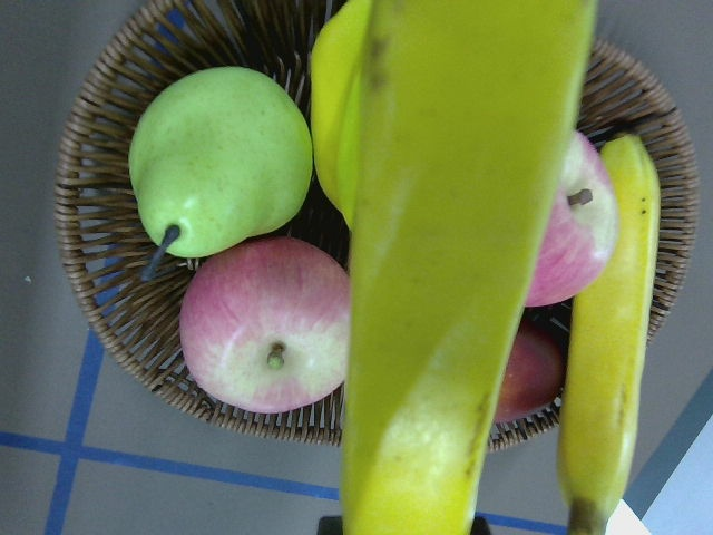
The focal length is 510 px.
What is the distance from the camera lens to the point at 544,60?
0.306 feet

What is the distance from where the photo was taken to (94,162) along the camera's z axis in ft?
0.76

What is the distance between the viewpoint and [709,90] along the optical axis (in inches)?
12.29

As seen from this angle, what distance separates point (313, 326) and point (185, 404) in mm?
102

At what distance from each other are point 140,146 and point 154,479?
24.4cm

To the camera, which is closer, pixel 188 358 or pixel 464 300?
pixel 464 300

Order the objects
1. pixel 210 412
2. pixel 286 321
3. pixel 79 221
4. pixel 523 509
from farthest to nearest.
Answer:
pixel 523 509
pixel 210 412
pixel 79 221
pixel 286 321

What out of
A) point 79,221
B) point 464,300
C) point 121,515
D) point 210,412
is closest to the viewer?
point 464,300

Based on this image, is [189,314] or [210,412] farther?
[210,412]

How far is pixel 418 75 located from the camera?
0.09m

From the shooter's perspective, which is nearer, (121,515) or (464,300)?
(464,300)

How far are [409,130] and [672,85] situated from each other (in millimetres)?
288

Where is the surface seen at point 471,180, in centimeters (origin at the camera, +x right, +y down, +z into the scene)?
(2.2, -1.6, 9.8)

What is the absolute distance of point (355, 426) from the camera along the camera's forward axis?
0.12m

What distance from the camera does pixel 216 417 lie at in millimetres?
279

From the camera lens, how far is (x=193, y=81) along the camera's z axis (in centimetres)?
20.3

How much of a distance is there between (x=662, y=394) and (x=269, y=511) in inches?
12.35

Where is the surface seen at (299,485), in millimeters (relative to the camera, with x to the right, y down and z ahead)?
(-41, 158, 368)

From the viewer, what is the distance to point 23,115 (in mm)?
256

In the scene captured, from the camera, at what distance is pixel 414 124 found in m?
0.10

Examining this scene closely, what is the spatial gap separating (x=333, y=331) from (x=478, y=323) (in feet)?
0.40

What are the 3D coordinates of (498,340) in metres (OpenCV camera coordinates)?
(0.030, 0.016, 0.110)

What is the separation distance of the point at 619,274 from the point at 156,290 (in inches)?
9.06
